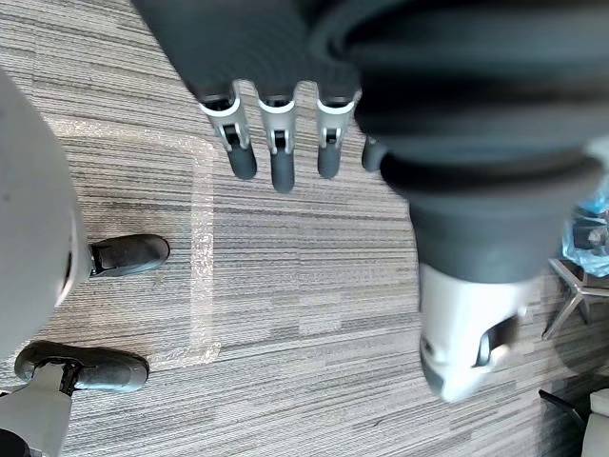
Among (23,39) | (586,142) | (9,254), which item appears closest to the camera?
(586,142)

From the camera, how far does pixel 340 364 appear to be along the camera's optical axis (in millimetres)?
693

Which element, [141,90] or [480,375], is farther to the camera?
[141,90]

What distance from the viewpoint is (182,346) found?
1.801ft

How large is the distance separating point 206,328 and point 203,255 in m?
0.14

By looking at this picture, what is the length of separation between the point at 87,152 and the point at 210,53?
565 millimetres

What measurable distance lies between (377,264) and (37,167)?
2.225ft

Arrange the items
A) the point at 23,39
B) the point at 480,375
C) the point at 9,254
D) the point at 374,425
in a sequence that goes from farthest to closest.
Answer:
the point at 374,425 → the point at 23,39 → the point at 9,254 → the point at 480,375

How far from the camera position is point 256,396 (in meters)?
0.61

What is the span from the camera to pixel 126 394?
1.680ft

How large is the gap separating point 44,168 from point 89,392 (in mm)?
521

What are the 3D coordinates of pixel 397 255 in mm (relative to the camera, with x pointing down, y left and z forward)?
(53, -219, 767)

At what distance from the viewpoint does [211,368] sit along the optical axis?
1.875 feet

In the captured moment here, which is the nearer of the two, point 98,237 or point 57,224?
point 57,224

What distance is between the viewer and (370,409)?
0.73 metres

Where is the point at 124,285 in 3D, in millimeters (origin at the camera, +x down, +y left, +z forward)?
(88, 339, 510)

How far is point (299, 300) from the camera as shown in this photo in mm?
649

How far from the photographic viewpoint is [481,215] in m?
0.05

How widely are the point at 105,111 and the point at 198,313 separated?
395 mm

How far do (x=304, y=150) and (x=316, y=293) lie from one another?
0.33 m

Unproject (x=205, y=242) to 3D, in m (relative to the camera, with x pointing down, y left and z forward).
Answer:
(0.013, 0.217, 0.566)

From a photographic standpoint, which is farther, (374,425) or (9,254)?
(374,425)

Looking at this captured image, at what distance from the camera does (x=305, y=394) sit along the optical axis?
2.150 feet
